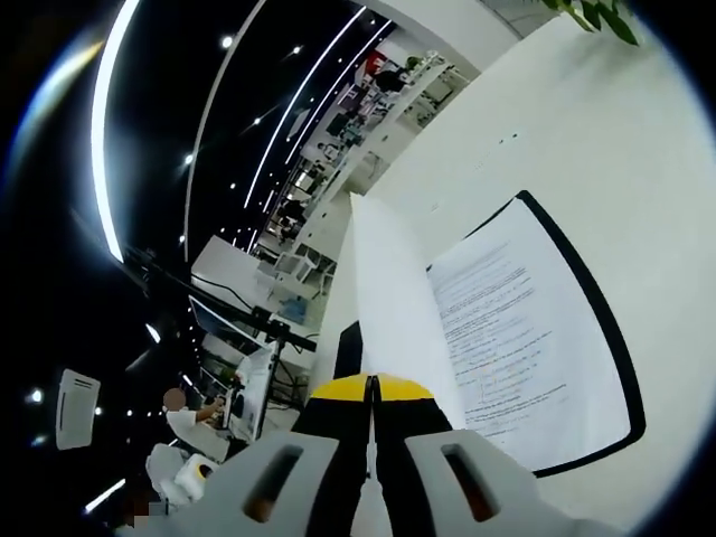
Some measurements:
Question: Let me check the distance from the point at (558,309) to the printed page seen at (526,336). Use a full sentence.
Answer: Between the point at (558,309) and the printed page seen at (526,336), the distance is 41 mm.

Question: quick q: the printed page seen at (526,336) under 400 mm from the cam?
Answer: yes

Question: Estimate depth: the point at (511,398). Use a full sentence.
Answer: Along the camera's viewing axis, the point at (511,398) is 158 mm out.

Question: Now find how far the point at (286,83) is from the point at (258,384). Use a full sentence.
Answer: The 3D distance between the point at (258,384) and the point at (286,83) comes to 5057 mm.

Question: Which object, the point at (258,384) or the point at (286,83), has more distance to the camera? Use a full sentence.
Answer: Comparing the point at (286,83) and the point at (258,384), the more distant object is the point at (286,83).

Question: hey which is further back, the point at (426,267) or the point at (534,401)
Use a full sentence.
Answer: Comparing the point at (534,401) and the point at (426,267), the more distant object is the point at (426,267).

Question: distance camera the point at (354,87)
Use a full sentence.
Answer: In this image, the depth of the point at (354,87) is roughly 3773 mm.

